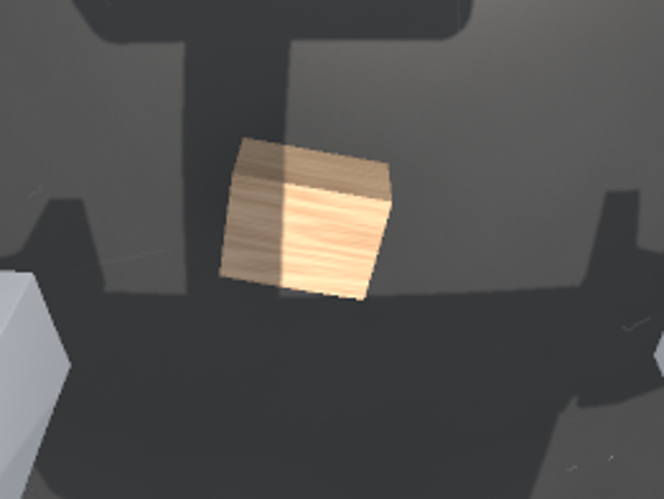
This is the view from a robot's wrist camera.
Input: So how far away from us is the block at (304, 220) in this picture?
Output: In this image, the depth of the block at (304, 220) is roughly 5 inches.
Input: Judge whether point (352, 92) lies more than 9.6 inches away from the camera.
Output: no
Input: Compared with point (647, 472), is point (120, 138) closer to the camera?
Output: yes
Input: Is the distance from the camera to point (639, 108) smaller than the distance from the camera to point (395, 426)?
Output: yes
